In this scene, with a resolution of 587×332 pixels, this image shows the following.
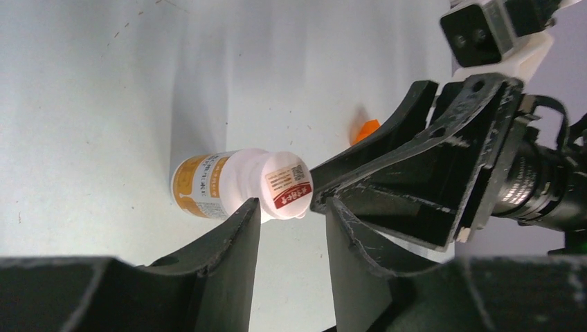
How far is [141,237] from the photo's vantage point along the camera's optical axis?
0.699 ft

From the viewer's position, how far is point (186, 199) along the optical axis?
212 mm

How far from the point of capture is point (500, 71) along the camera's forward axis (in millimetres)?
185

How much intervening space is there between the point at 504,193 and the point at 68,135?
0.274 meters

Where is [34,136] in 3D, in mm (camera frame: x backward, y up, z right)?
(-173, 17, -153)

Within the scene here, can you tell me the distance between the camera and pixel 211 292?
0.063 m

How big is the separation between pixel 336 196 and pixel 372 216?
0.084 feet

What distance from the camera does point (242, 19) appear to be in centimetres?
28.5

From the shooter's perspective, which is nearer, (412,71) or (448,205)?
(448,205)

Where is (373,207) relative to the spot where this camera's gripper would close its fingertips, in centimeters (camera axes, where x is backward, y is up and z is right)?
(-2.5, -0.5, 4.7)

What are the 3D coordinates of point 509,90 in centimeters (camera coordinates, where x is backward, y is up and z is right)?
(-15.7, 4.1, 11.4)

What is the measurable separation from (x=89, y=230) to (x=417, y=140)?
0.211m

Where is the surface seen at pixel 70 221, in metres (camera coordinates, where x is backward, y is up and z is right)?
(-0.183, -0.034, -0.140)

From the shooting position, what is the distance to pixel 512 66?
0.178 meters

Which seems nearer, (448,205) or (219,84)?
(448,205)

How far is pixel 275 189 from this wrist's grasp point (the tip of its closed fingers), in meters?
0.019

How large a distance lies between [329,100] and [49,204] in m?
0.301

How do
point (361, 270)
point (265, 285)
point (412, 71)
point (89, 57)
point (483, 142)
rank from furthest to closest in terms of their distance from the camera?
1. point (412, 71)
2. point (265, 285)
3. point (89, 57)
4. point (483, 142)
5. point (361, 270)

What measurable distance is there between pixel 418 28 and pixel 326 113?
39.1 centimetres

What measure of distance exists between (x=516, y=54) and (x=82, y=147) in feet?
0.913

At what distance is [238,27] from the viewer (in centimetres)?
28.1

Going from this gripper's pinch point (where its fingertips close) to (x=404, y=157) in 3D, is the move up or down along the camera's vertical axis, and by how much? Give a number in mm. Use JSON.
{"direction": "up", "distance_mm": 24}

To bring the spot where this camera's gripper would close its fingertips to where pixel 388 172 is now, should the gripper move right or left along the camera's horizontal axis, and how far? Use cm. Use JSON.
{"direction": "right", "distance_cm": 5.5}

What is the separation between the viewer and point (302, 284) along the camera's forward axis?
1.093ft

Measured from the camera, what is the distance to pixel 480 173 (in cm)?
17.4

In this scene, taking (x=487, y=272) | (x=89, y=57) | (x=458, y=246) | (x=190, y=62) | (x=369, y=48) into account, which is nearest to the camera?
(x=487, y=272)

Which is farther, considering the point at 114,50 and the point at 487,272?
the point at 114,50
